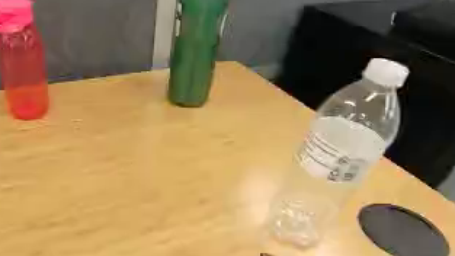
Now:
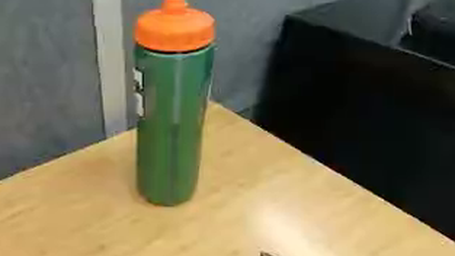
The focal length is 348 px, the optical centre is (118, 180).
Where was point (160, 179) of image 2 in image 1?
[183, 80]
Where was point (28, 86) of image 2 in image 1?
[107, 18]
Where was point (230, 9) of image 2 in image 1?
out of view
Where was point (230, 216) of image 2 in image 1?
[226, 117]
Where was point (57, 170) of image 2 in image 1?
[115, 80]
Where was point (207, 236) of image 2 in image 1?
[207, 123]
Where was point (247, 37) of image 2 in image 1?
[272, 17]
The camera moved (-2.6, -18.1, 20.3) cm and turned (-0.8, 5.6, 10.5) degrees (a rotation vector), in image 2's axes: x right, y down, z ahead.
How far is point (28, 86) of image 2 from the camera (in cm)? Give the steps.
Same point in image 1: (107, 18)
Lens distortion: small
With the camera's turn undone = (107, 18) rotated by (0.8, -5.6, -10.5) degrees = (42, 18)
Disparity in y = 18 - 86 = -68 px
Pixels from centre = 18 - 180 = -162 px
Depth = (focal length · move down - pixels from centre · move ahead) / disparity = (348 · (-18.1) - (-162) · 20.3) / (-68) = (-6298.8 - (-3288.6)) / (-68) = -3010.2 / (-68) = 44.3 cm
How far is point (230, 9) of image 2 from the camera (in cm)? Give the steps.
Same point in image 1: out of view, so can't triangulate
Depth ≈ 55.0 cm
